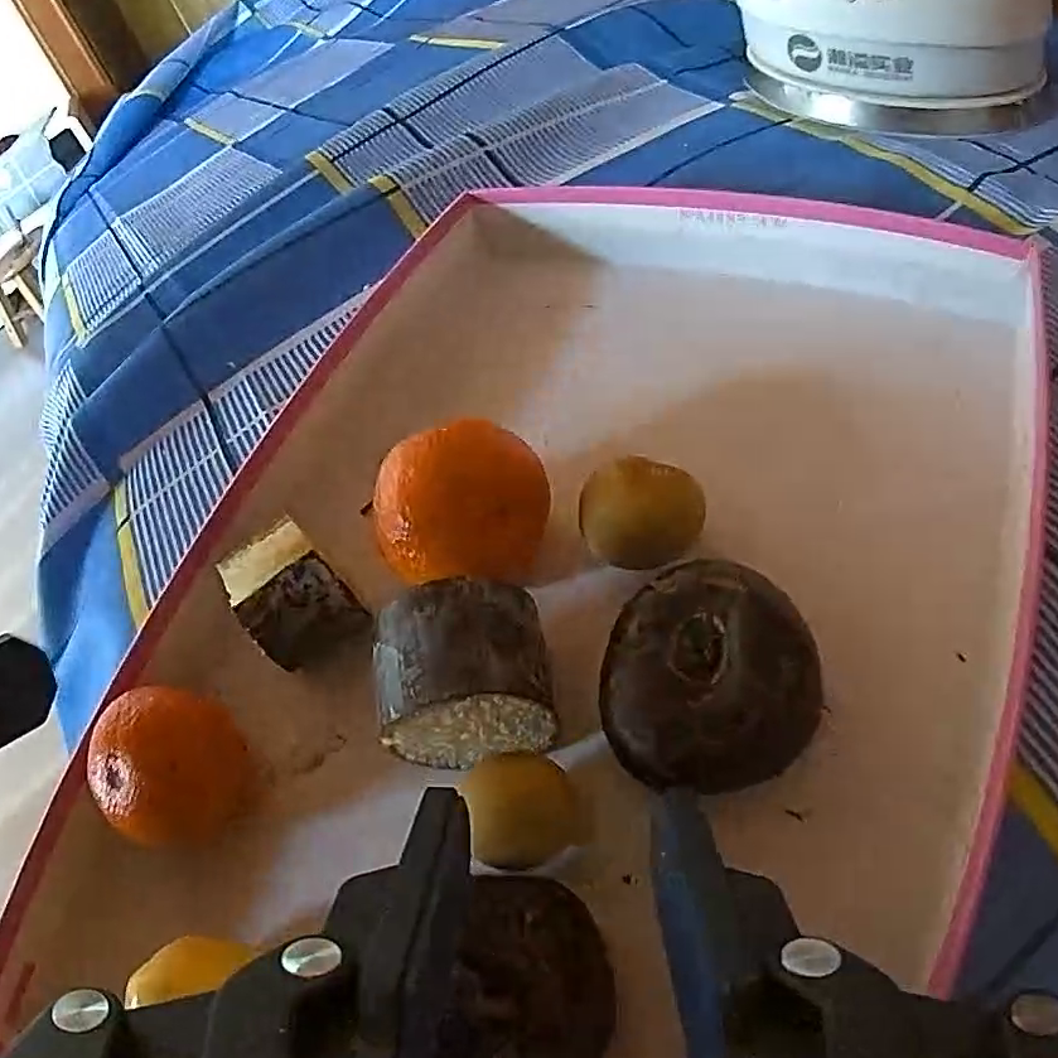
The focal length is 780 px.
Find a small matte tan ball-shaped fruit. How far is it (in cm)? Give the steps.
Location: (641, 511)
Edge pixels: (579, 497), (700, 531)
Span in the image = sqrt((700 - 579)^2 + (531 - 497)^2) = 126 px
True span ≈ 2.8 cm
Depth = focal length * true span / span in the image = 780 * 2.8 / 126 = 17.3 cm
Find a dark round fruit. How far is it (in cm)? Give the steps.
Location: (711, 665)
Edge pixels: (711, 560), (711, 792)
Span in the image = 792 - 560 = 232 px
True span ≈ 4.4 cm
Depth = focal length * true span / span in the image = 780 * 4.4 / 232 = 14.8 cm
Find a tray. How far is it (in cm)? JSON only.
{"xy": [844, 368], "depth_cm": 19.6}
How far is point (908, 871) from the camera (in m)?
0.132
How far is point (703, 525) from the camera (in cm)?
18.4
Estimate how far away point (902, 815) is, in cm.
13.8
